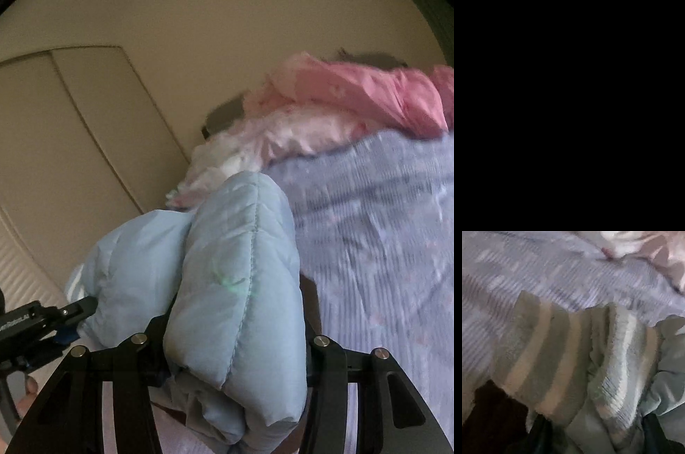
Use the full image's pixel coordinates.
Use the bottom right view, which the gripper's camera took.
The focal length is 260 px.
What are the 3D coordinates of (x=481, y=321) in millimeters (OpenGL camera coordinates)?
(-120, 28, -316)

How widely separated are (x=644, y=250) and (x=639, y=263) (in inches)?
1.66

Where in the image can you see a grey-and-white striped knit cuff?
(541, 356)

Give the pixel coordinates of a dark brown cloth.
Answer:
(483,426)

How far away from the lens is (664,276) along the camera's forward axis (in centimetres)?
65.1

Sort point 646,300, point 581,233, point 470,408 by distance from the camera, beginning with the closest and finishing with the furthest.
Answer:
point 470,408, point 646,300, point 581,233

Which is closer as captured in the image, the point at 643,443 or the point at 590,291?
the point at 643,443

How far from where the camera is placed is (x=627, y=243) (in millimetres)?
609

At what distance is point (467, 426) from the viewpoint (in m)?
0.20

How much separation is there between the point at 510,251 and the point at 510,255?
15 mm

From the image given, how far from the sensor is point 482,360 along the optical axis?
0.920ft

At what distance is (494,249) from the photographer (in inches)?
15.32

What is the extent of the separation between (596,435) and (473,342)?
232 millimetres

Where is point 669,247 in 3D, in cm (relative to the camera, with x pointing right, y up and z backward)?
(24.9, 25.5, -60.8)

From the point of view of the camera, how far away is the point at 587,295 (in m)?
0.43

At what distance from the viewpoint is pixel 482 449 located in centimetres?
19.3

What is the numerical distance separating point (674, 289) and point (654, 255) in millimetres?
110

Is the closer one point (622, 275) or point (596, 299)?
point (596, 299)

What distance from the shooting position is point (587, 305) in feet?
1.37
